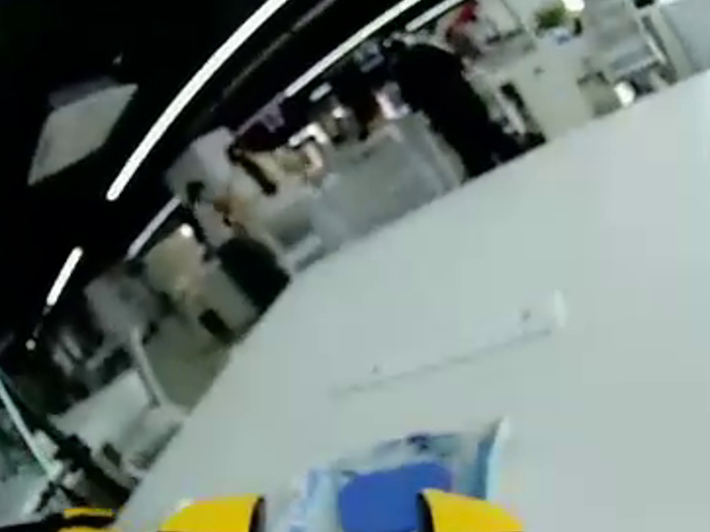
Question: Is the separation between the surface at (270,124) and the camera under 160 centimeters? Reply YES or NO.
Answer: NO

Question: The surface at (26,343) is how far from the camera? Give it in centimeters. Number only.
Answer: 385.2

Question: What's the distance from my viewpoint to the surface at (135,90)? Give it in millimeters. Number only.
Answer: 3099

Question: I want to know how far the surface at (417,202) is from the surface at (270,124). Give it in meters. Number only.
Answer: 2.661

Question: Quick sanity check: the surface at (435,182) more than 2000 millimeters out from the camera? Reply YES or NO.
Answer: NO

